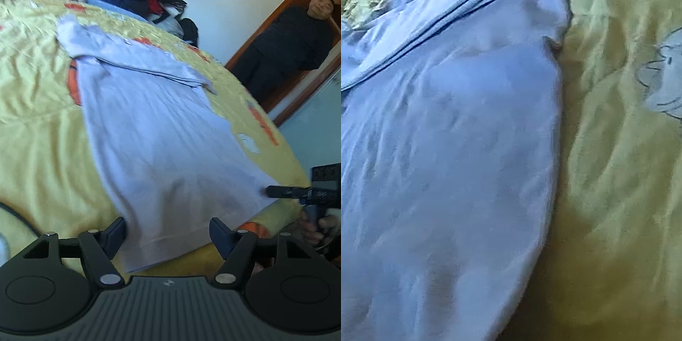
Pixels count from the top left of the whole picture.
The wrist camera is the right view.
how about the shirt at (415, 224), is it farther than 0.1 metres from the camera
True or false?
true
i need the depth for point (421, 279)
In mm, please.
159 millimetres
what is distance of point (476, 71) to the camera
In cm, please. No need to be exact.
27 centimetres
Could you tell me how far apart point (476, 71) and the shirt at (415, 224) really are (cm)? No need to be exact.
10 centimetres
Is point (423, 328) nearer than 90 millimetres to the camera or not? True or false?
false
